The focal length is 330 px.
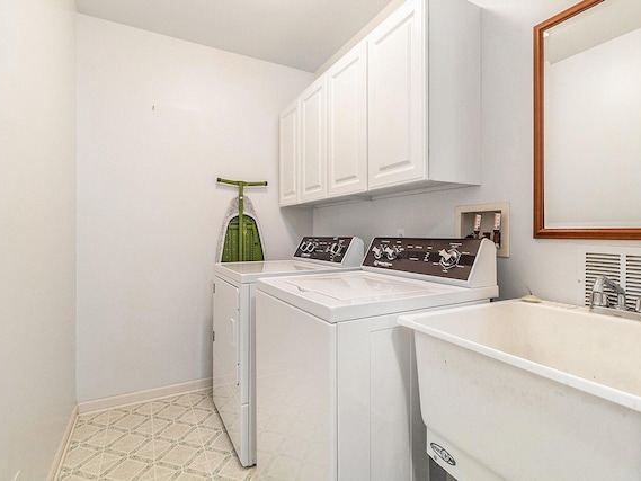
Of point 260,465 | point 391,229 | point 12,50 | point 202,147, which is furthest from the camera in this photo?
point 202,147

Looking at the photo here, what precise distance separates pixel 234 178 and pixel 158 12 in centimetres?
120

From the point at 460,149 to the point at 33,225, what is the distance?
183 cm

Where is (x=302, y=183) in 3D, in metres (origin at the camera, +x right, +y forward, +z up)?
(-0.14, 2.47, 0.43)

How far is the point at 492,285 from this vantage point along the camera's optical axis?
4.41ft

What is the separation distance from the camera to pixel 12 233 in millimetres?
1098

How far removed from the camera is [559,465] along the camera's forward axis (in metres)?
0.66

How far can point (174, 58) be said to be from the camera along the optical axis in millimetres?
2474

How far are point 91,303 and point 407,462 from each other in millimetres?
2179

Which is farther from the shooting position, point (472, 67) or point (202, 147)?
point (202, 147)

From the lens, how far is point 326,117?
7.00ft

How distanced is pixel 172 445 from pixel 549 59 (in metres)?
2.62

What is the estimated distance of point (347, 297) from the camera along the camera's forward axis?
1119mm

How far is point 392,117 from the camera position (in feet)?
5.19

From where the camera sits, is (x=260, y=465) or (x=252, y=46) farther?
(x=252, y=46)

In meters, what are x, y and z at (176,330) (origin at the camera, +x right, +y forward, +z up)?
(-1.10, 2.48, -0.68)

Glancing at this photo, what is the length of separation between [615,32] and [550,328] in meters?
1.04

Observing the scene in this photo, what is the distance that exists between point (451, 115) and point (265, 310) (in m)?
1.19

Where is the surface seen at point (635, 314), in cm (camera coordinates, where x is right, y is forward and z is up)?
(94, 100, -22)

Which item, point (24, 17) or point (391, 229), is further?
point (391, 229)

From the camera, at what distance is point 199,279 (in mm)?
2568

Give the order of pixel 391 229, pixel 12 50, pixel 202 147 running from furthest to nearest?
pixel 202 147
pixel 391 229
pixel 12 50

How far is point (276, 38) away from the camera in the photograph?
249 cm
